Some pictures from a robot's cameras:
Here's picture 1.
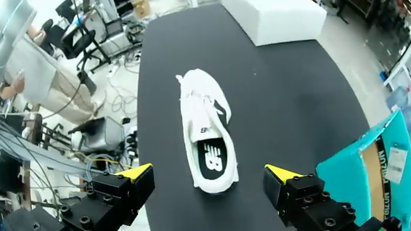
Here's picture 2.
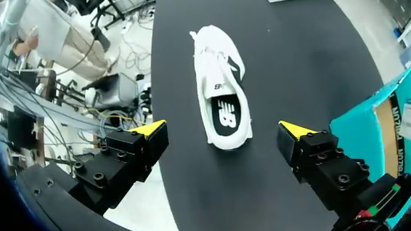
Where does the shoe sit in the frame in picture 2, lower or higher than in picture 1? higher
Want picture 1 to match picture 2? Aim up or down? down
